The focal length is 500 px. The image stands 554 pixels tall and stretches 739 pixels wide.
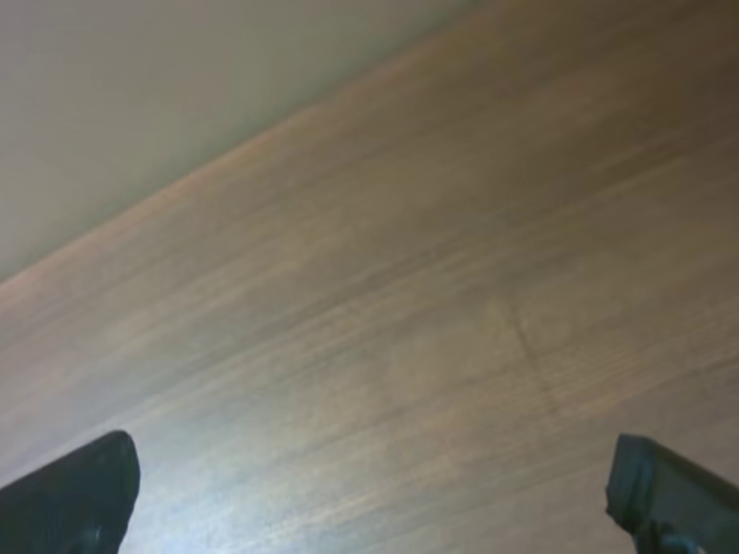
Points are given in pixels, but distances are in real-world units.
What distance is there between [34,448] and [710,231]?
579mm

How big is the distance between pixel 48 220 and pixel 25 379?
172 mm

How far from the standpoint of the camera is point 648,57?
1.301 feet

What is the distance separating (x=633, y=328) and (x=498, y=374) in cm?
9.1

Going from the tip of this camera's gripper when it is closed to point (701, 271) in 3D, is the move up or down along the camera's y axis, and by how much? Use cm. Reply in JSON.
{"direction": "up", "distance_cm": 3.8}

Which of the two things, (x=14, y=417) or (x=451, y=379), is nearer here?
(x=451, y=379)

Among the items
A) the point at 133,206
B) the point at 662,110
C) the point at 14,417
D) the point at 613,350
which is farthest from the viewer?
the point at 133,206

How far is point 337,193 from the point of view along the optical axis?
456mm

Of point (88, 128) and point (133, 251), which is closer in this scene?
point (88, 128)

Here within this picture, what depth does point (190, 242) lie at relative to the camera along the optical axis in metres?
0.499

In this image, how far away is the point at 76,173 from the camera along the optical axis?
0.516 metres

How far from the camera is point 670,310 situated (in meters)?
0.312

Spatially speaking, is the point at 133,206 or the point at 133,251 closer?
the point at 133,251

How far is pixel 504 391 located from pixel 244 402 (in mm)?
202

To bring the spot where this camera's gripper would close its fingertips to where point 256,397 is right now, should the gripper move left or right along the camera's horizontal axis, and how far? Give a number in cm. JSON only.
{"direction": "left", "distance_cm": 9.1}

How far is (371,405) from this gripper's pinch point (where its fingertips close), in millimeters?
269

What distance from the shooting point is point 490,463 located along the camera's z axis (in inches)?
12.31

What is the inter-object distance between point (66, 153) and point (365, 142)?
0.296 m

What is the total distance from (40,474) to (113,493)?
16mm

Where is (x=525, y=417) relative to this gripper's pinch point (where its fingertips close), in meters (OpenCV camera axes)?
(0.098, 0.055, 0.222)

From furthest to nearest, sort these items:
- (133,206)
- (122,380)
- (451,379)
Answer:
(133,206)
(122,380)
(451,379)

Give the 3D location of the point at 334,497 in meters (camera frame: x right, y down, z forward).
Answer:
(-0.023, 0.150, 0.340)

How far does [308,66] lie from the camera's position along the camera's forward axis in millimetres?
503

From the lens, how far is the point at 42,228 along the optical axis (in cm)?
55.6

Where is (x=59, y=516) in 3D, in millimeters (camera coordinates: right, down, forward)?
(-44, 34, 72)

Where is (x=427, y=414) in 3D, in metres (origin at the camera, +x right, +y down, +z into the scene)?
(0.040, 0.094, 0.341)

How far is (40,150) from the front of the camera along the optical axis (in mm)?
485
